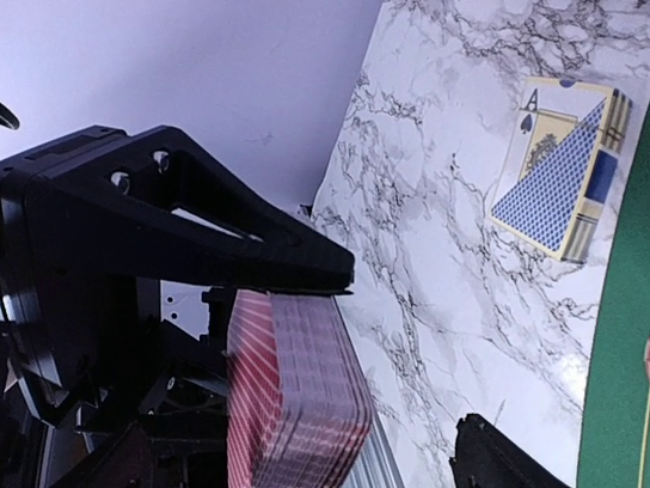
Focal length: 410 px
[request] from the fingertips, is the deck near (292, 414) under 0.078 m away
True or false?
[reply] True.
